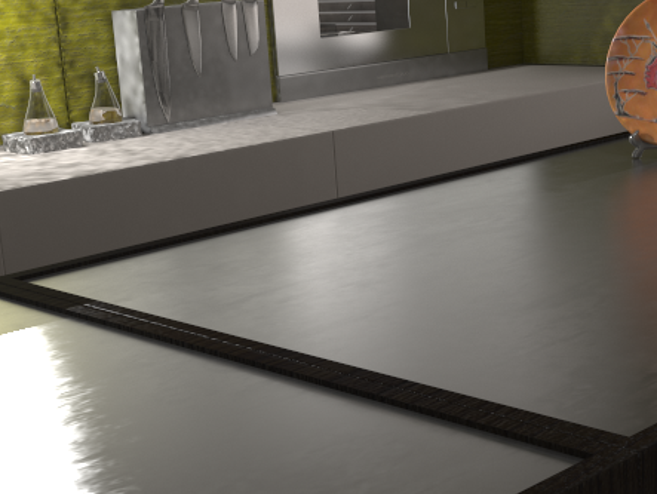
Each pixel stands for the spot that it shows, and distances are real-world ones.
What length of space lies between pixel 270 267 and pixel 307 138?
117 cm

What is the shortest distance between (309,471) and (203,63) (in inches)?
74.6

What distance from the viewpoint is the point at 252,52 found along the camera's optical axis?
2.56 metres

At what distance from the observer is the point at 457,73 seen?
124 inches

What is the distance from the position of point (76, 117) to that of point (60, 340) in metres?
1.61

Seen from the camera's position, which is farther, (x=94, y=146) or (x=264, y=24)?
(x=264, y=24)

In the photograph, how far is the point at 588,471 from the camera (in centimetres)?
63

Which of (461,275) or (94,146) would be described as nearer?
(461,275)

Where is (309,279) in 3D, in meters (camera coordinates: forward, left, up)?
(1.06, 0.02, -0.03)

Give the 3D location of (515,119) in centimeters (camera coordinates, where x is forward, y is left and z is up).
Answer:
(263, -38, 26)

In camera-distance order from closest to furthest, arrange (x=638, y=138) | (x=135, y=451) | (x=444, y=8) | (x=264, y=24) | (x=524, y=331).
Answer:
(x=135, y=451) < (x=524, y=331) < (x=638, y=138) < (x=264, y=24) < (x=444, y=8)

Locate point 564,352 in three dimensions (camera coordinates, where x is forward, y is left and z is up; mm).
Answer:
(825, -149, -67)

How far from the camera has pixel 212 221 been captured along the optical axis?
84.9 inches

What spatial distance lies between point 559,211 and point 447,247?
0.17 metres

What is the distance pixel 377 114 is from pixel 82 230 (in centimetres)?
71

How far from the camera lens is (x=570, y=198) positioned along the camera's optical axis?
52.0 inches

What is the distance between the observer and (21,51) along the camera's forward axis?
7.90 feet

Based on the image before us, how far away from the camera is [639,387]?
0.75m

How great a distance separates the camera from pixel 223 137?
2317mm

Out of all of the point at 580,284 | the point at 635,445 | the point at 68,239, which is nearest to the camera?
the point at 635,445

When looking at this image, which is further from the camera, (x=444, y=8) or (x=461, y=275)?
(x=444, y=8)

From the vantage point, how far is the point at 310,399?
77 cm

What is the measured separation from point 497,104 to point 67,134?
839mm
